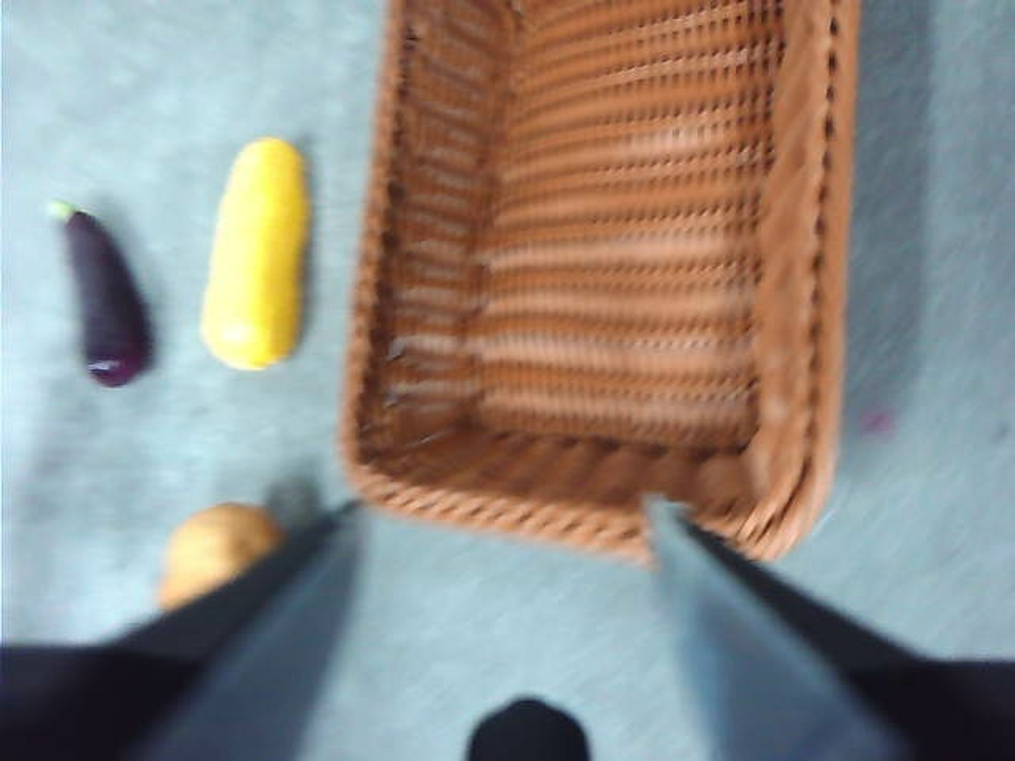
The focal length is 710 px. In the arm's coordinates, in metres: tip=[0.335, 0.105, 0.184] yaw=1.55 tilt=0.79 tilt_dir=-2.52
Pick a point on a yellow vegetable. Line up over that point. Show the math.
Yellow vegetable: pixel (251, 297)
Where the gripper would land: (741, 535)
Error right in the image: about -0.241 m
Error up in the image: about 0.123 m
Image right, in the arm's axes = (cos(yaw), sin(yaw)) = (cos(1.55), sin(1.55)) = (0.021, 1.000)
Image up, in the arm's axes = (-sin(yaw), cos(yaw)) = (-1.000, 0.021)
Move = error right * image right + error up * image up = -0.241 * (0.021, 1.000) + 0.123 * (-1.000, 0.021) = (-0.128, -0.238) m
Target = tip + move = (0.335, 0.105) + (-0.128, -0.238) = (0.207, -0.133) m
Distance to move = sqrt((-0.128)^2 + (-0.238)^2) = 0.270 m
Lined up to begin with (within 0.02 m)? 0.270 >= 0.02, so no
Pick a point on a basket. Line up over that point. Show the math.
Basket: pixel (600, 286)
Where the gripper would land: (741, 535)
Error right in the image: about -0.050 m
Error up in the image: about 0.105 m
Image right, in the arm's axes = (cos(yaw), sin(yaw)) = (cos(1.55), sin(1.55)) = (0.021, 1.000)
Image up, in the arm's axes = (-sin(yaw), cos(yaw)) = (-1.000, 0.021)
Move = error right * image right + error up * image up = -0.050 * (0.021, 1.000) + 0.105 * (-1.000, 0.021) = (-0.106, -0.048) m
Target = tip + move = (0.335, 0.105) + (-0.106, -0.048) = (0.229, 0.057) m
Distance to move = sqrt((-0.106)^2 + (-0.048)^2) = 0.116 m
Lined up to begin with (within 0.02 m)? 0.116 >= 0.02, so no
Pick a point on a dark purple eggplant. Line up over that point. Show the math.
Dark purple eggplant: pixel (114, 321)
Where the gripper would land: (741, 535)
Error right in the image: about -0.365 m
Error up in the image: about 0.128 m
Image right, in the arm's axes = (cos(yaw), sin(yaw)) = (cos(1.55), sin(1.55)) = (0.021, 1.000)
Image up, in the arm's axes = (-sin(yaw), cos(yaw)) = (-1.000, 0.021)
Move = error right * image right + error up * image up = -0.365 * (0.021, 1.000) + 0.128 * (-1.000, 0.021) = (-0.136, -0.362) m
Target = tip + move = (0.335, 0.105) + (-0.136, -0.362) = (0.199, -0.257) m
Distance to move = sqrt((-0.136)^2 + (-0.362)^2) = 0.387 m
Lined up to begin with (within 0.02 m)? 0.387 >= 0.02, so no
